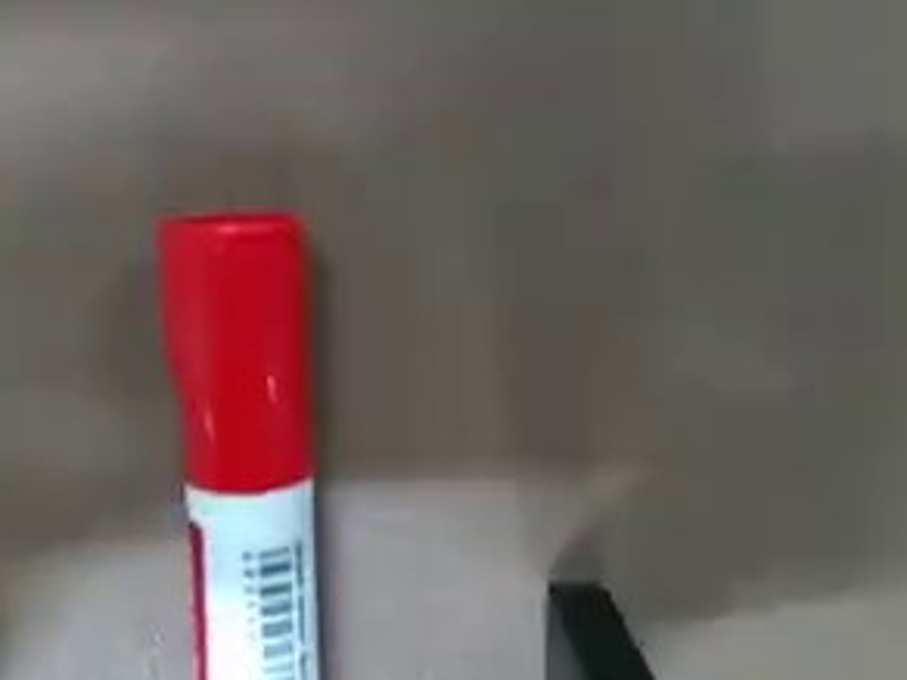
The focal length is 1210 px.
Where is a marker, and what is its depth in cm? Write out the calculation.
Location: (237, 479)
Endpoints: (193, 582), (314, 577)
Size in pixels = sqrt((314 - 193)^2 + (582 - 577)^2) = 121 px
Real size ≈ 1.4 cm
Depth = focal length * real size / size in pixels = 1210 * 1.4 / 121 = 14.0 cm
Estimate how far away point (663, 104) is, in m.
0.140
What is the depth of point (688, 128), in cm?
14.0
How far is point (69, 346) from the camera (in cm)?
14.7
